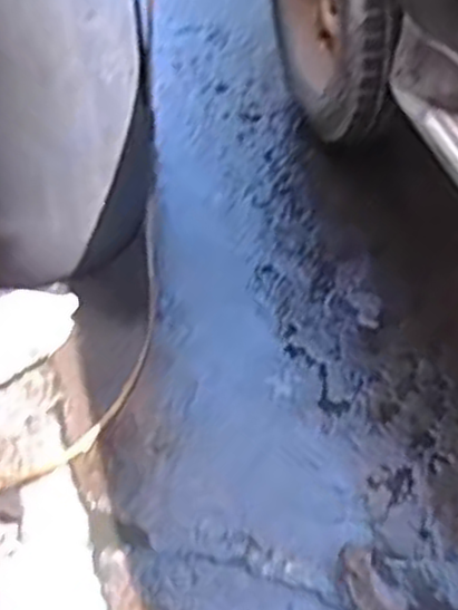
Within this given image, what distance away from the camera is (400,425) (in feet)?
5.434

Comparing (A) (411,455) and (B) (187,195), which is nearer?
(A) (411,455)

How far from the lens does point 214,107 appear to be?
2369 mm

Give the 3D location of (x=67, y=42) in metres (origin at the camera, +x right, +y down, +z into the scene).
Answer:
(-0.292, -0.471, 1.586)

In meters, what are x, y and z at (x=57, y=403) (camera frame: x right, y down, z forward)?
(-0.349, 0.202, 1.721)

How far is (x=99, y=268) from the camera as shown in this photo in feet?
6.788

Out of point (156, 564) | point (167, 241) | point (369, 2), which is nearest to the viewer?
point (156, 564)

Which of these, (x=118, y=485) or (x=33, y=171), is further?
(x=33, y=171)

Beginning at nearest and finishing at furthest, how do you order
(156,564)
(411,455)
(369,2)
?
(156,564), (411,455), (369,2)

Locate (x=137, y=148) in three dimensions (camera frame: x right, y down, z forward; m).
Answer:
(-0.238, -0.404, 2.264)

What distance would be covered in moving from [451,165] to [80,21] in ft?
2.479

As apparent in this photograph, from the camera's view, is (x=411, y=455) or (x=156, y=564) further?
(x=411, y=455)

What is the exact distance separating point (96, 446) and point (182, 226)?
0.657 m

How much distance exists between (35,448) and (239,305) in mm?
532

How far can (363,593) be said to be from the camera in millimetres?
1402

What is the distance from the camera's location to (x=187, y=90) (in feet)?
8.056

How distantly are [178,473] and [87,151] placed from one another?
2.201 feet

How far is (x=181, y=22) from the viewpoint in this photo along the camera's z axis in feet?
8.892

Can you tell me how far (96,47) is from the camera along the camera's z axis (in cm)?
164.4

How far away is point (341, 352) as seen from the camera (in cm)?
177.4

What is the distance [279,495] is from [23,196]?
795 mm

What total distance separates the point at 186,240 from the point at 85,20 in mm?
595

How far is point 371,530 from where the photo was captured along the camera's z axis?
148.8cm
